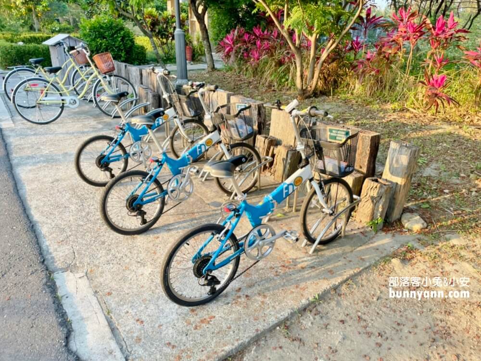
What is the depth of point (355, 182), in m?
3.498
